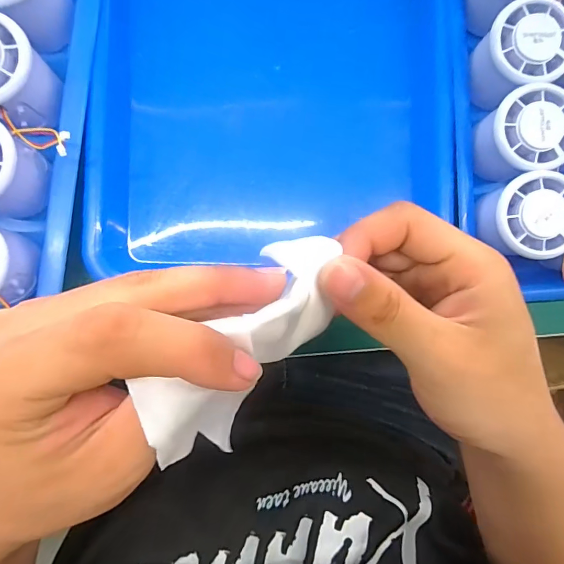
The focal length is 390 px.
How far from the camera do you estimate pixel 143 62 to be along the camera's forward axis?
0.28 m

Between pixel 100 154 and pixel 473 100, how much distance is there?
0.27 metres

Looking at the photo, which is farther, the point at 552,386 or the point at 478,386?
the point at 552,386

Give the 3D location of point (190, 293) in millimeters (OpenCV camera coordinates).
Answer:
(-33, 4, 142)

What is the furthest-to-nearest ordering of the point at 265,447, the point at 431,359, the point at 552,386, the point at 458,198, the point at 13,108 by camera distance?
the point at 552,386 → the point at 265,447 → the point at 458,198 → the point at 13,108 → the point at 431,359

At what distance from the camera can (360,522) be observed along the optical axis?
277mm

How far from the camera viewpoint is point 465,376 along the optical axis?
0.15 meters

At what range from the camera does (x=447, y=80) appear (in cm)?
27.4

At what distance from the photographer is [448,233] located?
0.16m

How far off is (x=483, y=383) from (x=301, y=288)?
83 mm

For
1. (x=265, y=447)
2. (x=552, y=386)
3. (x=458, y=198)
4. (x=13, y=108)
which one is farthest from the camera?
(x=552, y=386)

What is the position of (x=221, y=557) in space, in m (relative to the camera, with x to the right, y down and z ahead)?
(-0.040, 0.182, 0.266)

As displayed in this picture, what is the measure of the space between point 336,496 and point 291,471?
0.04m

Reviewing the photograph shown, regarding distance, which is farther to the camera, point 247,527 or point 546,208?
point 247,527

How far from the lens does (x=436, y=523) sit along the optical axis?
29.7 cm

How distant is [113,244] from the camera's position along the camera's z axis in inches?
10.54

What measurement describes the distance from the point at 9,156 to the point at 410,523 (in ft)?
1.17

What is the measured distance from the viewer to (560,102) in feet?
0.80

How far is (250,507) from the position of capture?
0.931ft

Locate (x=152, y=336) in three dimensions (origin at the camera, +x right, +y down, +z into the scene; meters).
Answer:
(-0.036, 0.015, 0.110)

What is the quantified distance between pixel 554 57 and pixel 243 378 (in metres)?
0.28

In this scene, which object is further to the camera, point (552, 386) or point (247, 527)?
point (552, 386)

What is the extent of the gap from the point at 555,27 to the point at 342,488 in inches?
13.68
